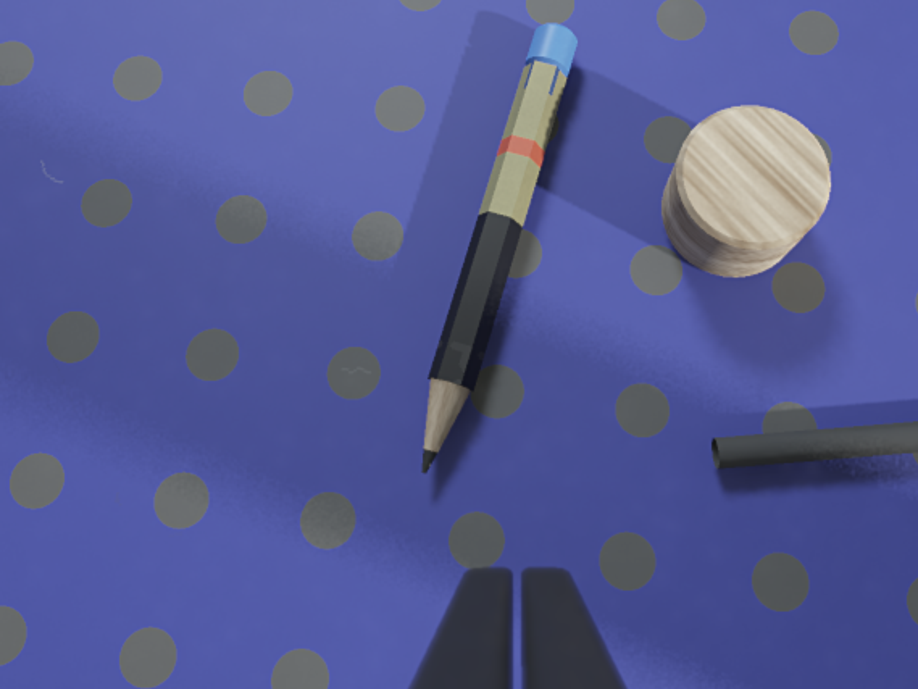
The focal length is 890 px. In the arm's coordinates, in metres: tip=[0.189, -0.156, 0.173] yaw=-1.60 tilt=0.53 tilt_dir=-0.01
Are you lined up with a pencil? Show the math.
Pencil: at (497, 233)
Spot straight below the gripper: (522, 554)
Error right in the image ≈ -0.004 m
Error up in the image ≈ 0.061 m
Image right, in the arm's axes = (cos(yaw), sin(yaw)) = (cos(-1.60), sin(-1.60)) = (-0.029, -1.000)
Image up, in the arm's axes = (-sin(yaw), cos(yaw)) = (1.000, -0.029)
Move = error right · image right + error up · image up = -0.004 · (-0.029, -1.000) + 0.061 · (1.000, -0.029) = (0.061, 0.002) m
Target = tip + move = (0.189, -0.156) + (0.061, 0.002) = (0.250, -0.154) m
Distance to move = √(0.061² + 0.002²) = 0.061 m
Lined up (within 0.02 m)? 0.061 ≥ 0.02, so no
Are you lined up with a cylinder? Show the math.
Cylinder: at (744, 191)
Spot straight below the gripper: (522, 554)
Error right in the image ≈ 0.041 m
Error up in the image ≈ 0.064 m
Image right, in the arm's axes = (cos(yaw), sin(yaw)) = (cos(-1.60), sin(-1.60)) = (-0.029, -1.000)
Image up, in the arm's axes = (-sin(yaw), cos(yaw)) = (1.000, -0.029)
Move = error right · image right + error up · image up = 0.041 · (-0.029, -1.000) + 0.064 · (1.000, -0.029) = (0.063, -0.043) m
Target = tip + move = (0.189, -0.156) + (0.063, -0.043) = (0.252, -0.199) m
Distance to move = √(0.063² + (-0.043)²) = 0.076 m
Lined up (within 0.02 m)? 0.076 ≥ 0.02, so no
